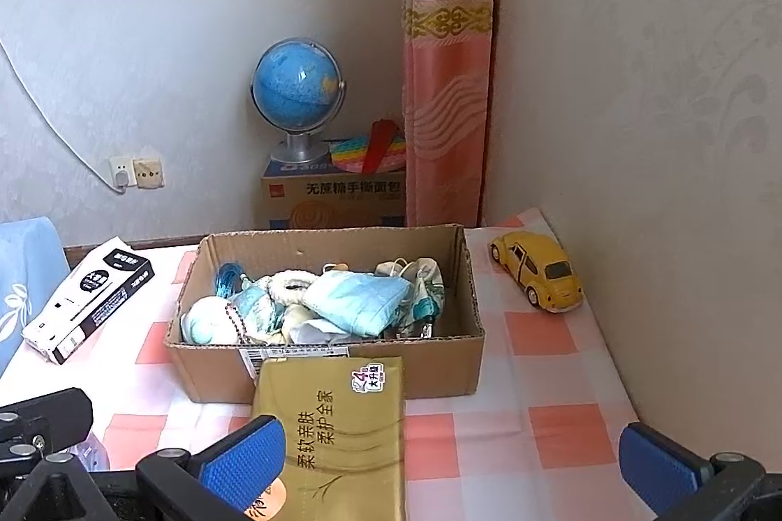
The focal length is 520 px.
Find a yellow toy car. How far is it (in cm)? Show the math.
Pixel: (537, 268)
Endpoints: (519, 286), (563, 249)
Span in pixels = sqrt((563 - 519)^2 + (286 - 249)^2) = 57 px
Actual span ≈ 5.4 cm
Depth = focal length * actual span / span in pixels = 520 * 5.4 / 57 = 49.3 cm
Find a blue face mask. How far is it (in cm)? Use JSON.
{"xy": [357, 300], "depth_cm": 34.5}
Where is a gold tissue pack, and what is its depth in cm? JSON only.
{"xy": [339, 446], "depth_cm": 27.7}
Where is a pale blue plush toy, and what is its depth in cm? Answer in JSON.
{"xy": [203, 323], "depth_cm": 32.6}
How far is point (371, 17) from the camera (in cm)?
110.0
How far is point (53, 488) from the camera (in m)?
0.067
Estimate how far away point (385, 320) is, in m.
0.342
